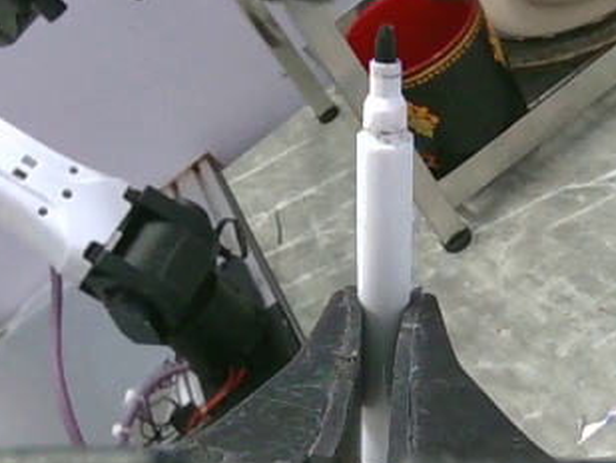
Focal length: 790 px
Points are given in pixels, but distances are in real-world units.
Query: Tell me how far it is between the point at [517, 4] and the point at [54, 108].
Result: 45.6 centimeters
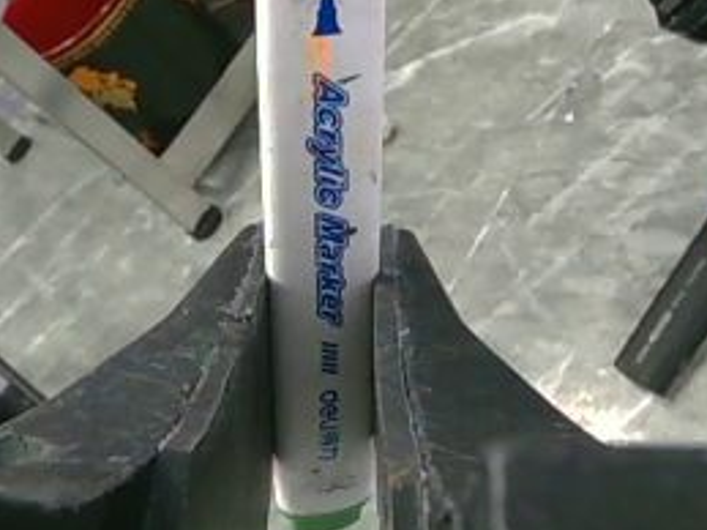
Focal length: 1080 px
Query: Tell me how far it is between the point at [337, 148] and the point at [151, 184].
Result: 50.5 centimeters
